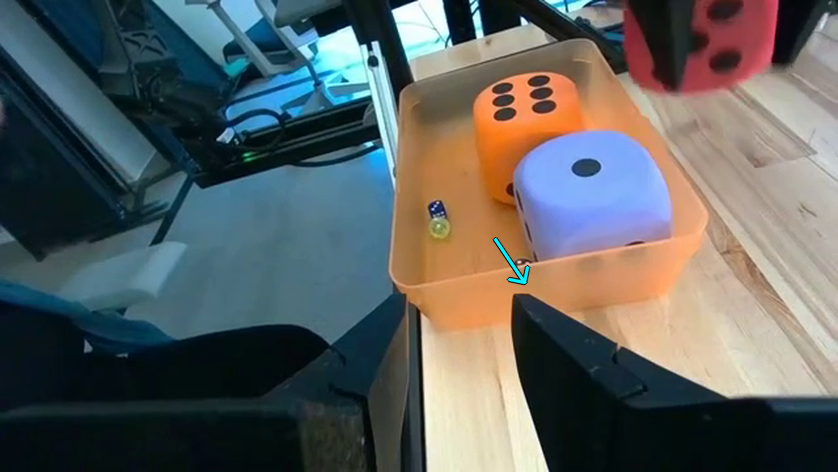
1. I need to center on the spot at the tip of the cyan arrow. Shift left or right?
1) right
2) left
1
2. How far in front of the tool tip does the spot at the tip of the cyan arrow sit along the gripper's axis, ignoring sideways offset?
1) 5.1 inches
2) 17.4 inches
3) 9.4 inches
1
